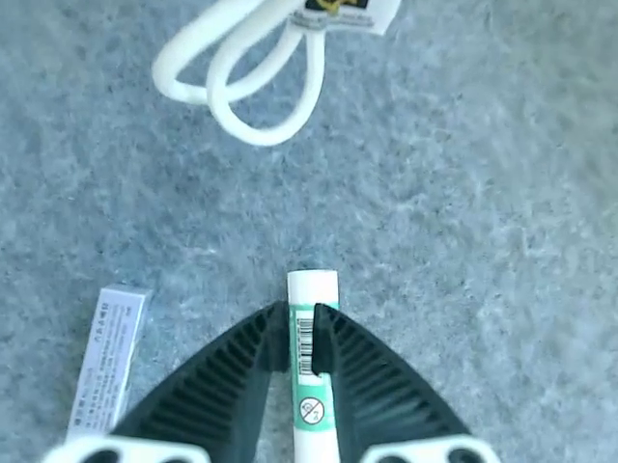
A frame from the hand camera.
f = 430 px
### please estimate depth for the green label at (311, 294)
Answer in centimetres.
16.2cm

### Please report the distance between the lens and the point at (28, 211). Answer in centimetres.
16.4cm

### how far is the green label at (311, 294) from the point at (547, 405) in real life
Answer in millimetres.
120mm

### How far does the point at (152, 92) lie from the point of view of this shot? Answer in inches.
6.8in

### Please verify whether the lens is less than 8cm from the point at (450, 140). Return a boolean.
false

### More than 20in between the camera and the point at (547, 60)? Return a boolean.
false

